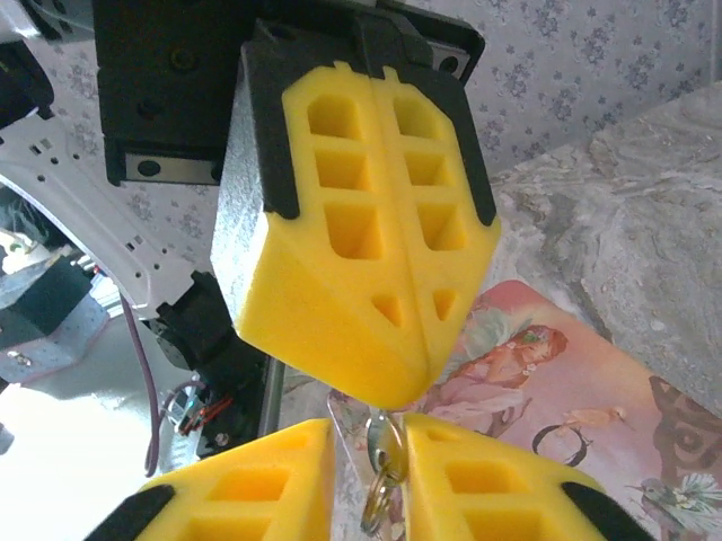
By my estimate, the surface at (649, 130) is fifty-eight centimetres from the camera.
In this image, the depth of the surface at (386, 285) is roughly seven centimetres.
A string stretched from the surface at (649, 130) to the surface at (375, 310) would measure sixty-seven centimetres.
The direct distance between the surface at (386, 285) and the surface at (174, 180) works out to nine centimetres.
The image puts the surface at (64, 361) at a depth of seventy-five centimetres.
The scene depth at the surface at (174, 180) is thirteen centimetres.
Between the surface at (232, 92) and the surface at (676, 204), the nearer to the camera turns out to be the surface at (232, 92).
